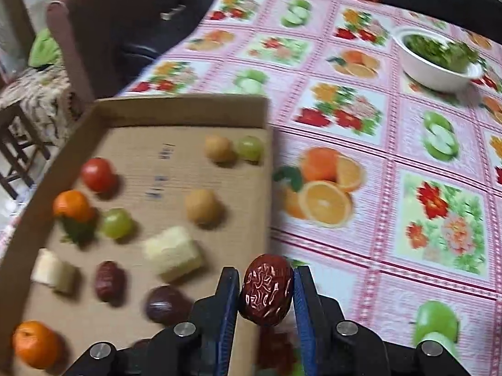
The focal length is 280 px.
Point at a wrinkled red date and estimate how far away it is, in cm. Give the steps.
Pixel: (267, 291)
Edge pixels: (259, 325), (275, 255)
Size in the image = √((275 - 259)² + (325 - 255)²) = 72 px
Real size ≈ 3.0 cm
Depth = focal length · real size / size in the image = 280 · 3.0 / 72 = 11.7 cm
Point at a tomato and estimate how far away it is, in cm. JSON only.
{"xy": [96, 173], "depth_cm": 21.7}
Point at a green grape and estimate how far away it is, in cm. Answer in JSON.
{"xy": [117, 225], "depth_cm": 19.6}
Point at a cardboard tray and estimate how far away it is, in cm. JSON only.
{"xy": [152, 138], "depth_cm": 28.1}
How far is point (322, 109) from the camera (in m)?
0.308
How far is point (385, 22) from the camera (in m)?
0.409
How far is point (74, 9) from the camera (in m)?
0.767
